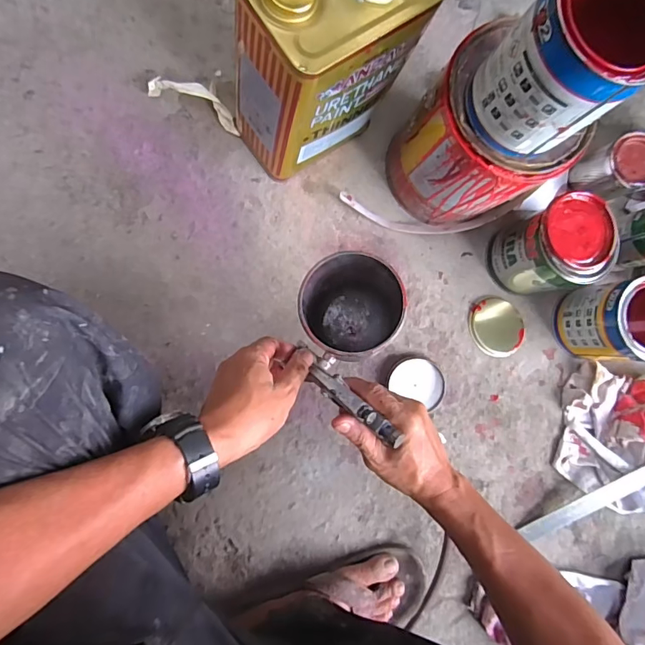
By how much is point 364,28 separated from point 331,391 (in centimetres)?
30.8

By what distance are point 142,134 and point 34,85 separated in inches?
5.73

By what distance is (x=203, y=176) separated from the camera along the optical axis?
0.600 metres

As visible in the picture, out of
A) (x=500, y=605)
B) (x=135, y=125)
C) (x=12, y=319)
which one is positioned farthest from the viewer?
(x=135, y=125)

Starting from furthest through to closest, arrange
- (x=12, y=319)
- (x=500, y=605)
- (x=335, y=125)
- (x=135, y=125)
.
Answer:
1. (x=135, y=125)
2. (x=335, y=125)
3. (x=500, y=605)
4. (x=12, y=319)

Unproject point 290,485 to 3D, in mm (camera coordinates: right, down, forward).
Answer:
(-41, 213, 611)

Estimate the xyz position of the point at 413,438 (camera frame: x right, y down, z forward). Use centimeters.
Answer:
(8.4, 10.6, 42.0)

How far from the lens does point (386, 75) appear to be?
45.6cm

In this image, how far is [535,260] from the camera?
0.541 m

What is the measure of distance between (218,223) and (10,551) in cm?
43.3

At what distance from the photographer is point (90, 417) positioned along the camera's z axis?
0.306m

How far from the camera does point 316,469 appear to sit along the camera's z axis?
24.31 inches

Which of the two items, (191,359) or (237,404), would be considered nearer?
(237,404)

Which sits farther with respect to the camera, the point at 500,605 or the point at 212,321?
the point at 212,321

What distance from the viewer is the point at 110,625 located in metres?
0.297

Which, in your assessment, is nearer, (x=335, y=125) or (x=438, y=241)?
(x=335, y=125)

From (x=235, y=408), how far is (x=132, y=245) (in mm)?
339

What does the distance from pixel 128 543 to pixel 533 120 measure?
449 millimetres

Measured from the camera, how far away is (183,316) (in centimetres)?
60.3

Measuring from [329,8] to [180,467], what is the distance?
0.371m

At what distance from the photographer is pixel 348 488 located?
2.024 feet

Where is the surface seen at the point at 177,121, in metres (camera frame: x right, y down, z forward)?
(-0.186, -0.259, 0.592)

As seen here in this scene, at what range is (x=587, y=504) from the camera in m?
0.616
